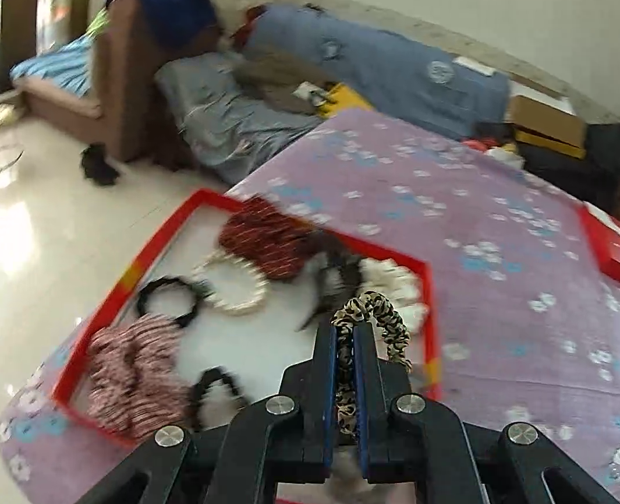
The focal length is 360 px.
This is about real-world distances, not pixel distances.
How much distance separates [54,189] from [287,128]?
129.8cm

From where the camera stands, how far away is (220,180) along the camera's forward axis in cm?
175.5

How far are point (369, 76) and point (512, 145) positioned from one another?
793mm

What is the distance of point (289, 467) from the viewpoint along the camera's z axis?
0.229ft

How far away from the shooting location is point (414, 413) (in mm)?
74

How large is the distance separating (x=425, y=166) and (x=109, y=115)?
1682 millimetres

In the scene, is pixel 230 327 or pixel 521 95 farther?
pixel 521 95

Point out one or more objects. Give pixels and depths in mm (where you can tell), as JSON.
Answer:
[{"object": "leopard-print scrunchie", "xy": [378, 315]}, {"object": "red tray", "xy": [139, 268], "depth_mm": 287}]

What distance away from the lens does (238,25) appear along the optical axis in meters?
1.764

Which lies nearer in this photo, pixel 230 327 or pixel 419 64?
pixel 230 327

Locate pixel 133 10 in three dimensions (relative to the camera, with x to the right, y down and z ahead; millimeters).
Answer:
(-819, -1050, 1180)

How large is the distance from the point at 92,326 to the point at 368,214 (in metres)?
0.360

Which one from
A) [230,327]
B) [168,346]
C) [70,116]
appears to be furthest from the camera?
[70,116]

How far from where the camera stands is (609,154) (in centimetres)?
115.4

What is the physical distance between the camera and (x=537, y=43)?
137.5 centimetres

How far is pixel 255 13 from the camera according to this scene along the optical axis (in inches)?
69.56

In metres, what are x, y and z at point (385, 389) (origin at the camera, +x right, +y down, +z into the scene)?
(0.019, 0.036, 0.086)

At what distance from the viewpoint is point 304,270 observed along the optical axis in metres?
0.353
